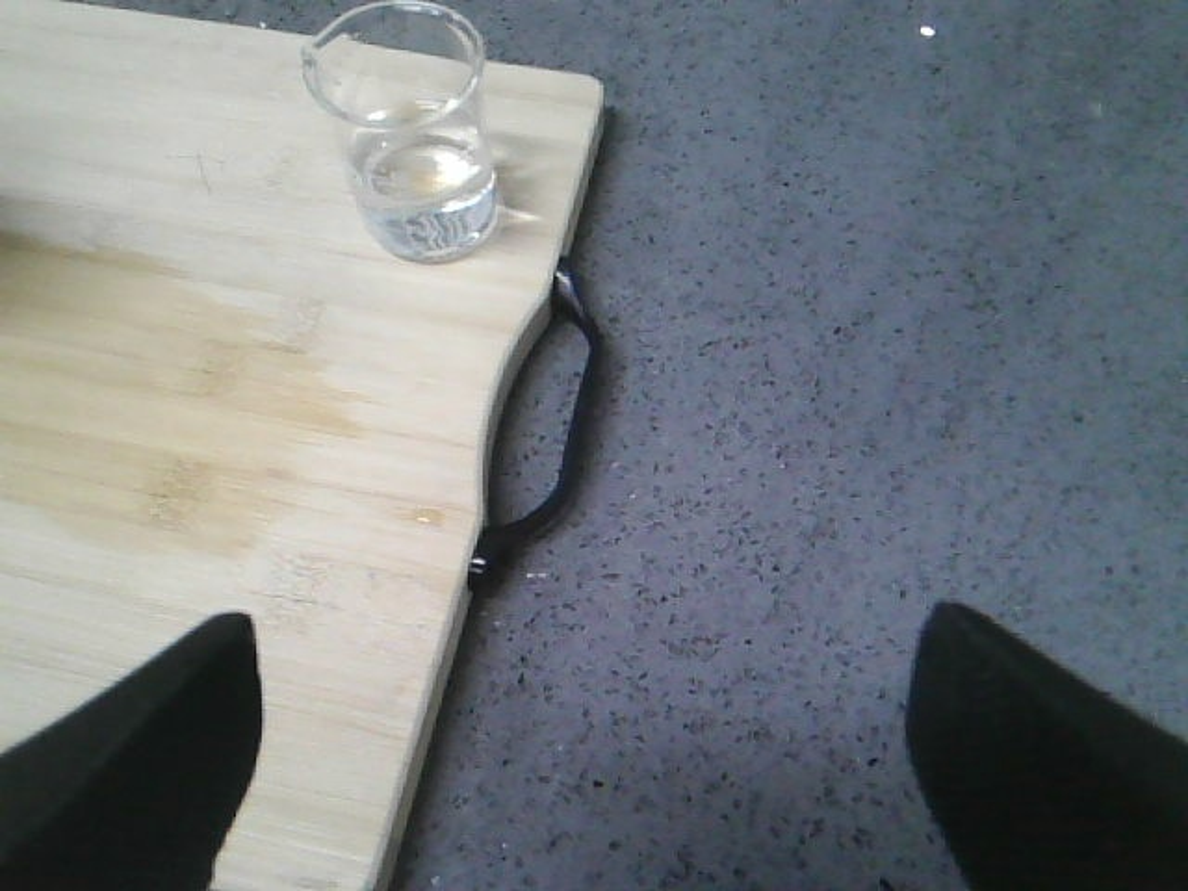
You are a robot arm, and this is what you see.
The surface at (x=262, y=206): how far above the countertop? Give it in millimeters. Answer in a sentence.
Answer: Relative to the countertop, the height of the surface at (x=262, y=206) is 17mm.
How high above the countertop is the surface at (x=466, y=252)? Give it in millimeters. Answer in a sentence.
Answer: Relative to the countertop, the height of the surface at (x=466, y=252) is 19mm.
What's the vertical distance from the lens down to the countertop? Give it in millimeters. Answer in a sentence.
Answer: The lens's height over the countertop is 242mm.
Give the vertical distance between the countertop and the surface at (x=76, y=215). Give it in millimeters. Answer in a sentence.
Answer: Measured up from the countertop, the surface at (x=76, y=215) is at 17mm.
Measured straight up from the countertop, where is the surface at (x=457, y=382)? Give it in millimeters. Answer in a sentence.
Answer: Measured up from the countertop, the surface at (x=457, y=382) is at 18mm.
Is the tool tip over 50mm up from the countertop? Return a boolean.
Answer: True
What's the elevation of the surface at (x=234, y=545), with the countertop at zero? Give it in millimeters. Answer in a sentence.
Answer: Measured up from the countertop, the surface at (x=234, y=545) is at 18mm.
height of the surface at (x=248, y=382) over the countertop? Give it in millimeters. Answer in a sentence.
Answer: Measured up from the countertop, the surface at (x=248, y=382) is at 17mm.
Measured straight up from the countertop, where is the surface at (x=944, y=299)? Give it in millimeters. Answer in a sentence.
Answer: Measured up from the countertop, the surface at (x=944, y=299) is at 0mm.
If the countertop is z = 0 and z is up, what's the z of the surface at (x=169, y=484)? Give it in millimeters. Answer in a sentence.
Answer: Relative to the countertop, the height of the surface at (x=169, y=484) is 17mm.
